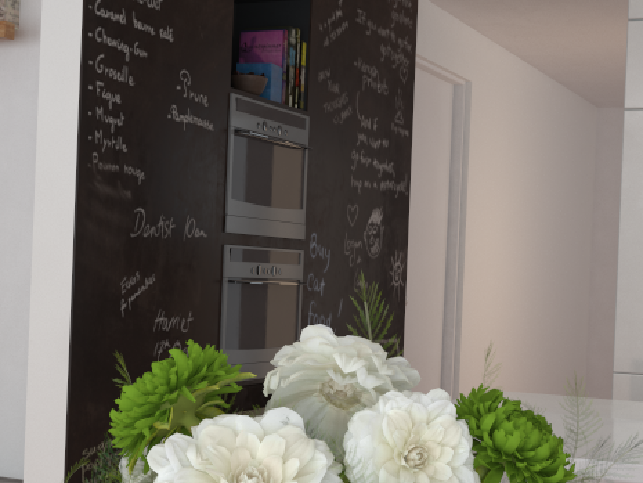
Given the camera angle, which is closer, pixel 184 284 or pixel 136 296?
pixel 136 296

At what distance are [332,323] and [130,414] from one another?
4225 mm

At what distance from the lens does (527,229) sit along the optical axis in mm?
7368

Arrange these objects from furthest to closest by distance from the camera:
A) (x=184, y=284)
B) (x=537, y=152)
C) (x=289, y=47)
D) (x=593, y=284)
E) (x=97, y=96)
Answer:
(x=593, y=284) → (x=537, y=152) → (x=289, y=47) → (x=184, y=284) → (x=97, y=96)

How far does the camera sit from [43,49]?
136 inches

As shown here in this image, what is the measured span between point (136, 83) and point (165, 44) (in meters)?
0.20

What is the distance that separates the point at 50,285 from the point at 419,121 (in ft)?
9.55

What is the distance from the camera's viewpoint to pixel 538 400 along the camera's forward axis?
10.4 ft

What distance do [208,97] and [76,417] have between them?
116cm

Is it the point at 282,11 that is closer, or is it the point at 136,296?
the point at 136,296

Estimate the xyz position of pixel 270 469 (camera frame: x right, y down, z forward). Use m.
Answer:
(-0.03, 0.12, 0.63)

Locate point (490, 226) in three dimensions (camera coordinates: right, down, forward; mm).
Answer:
(926, -83, 6706)

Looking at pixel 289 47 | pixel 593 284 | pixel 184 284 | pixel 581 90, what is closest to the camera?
pixel 184 284

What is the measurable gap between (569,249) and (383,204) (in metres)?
3.31

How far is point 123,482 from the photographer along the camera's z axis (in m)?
0.66

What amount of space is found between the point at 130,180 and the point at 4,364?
0.95 m

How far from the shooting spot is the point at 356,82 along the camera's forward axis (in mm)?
5023

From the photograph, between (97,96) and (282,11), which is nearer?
(97,96)

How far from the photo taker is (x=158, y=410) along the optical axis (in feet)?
2.24

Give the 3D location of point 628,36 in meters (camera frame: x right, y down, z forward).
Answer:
(1.07, -0.71, 4.25)

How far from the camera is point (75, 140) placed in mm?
3384

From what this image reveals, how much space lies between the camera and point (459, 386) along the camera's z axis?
6325 millimetres

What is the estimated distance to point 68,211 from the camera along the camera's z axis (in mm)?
3386
